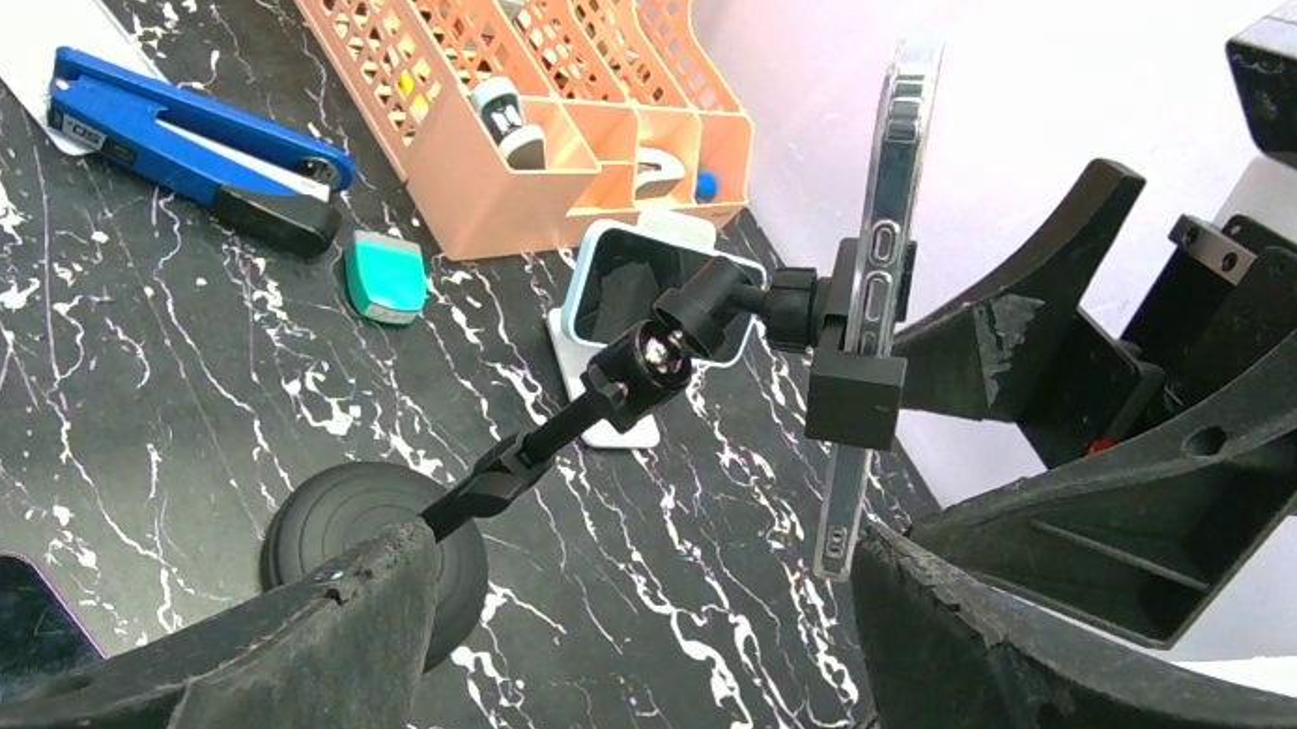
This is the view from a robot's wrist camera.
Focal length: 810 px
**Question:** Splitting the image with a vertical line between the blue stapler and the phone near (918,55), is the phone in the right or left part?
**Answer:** right

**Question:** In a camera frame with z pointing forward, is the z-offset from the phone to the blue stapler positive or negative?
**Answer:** positive

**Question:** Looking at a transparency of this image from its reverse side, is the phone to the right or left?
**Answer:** left

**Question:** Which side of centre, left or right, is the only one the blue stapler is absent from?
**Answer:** right

